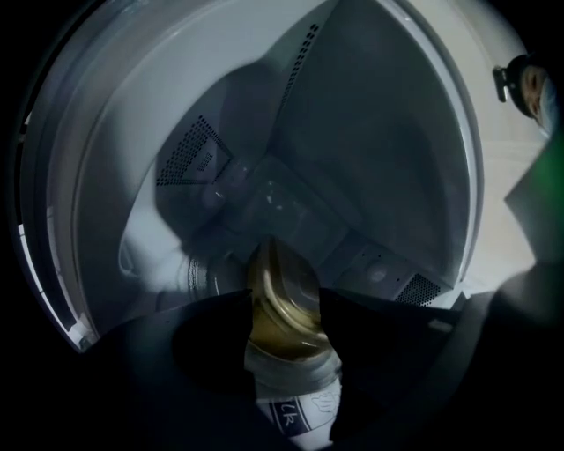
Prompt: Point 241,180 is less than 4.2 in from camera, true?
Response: no

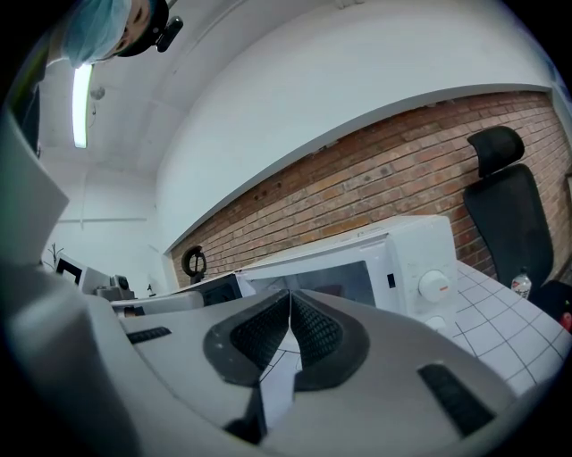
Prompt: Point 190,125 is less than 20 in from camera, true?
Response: no

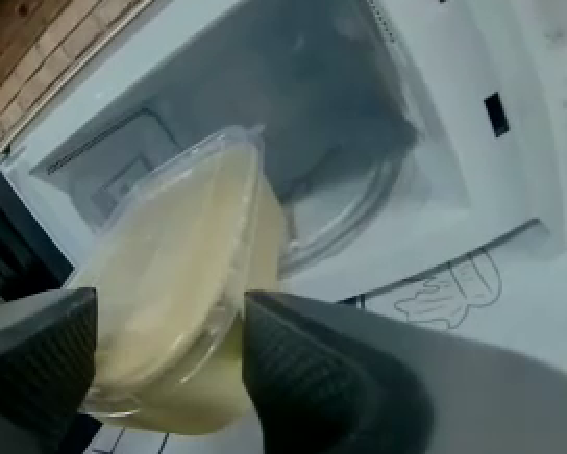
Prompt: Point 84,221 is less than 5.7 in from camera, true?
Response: no

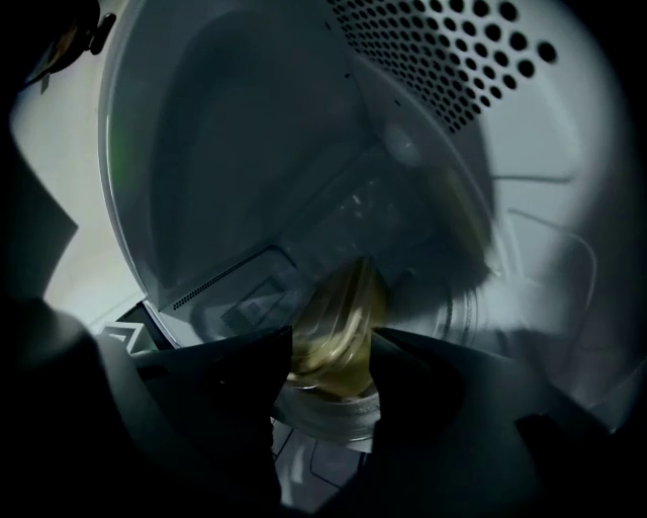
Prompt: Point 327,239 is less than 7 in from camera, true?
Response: no

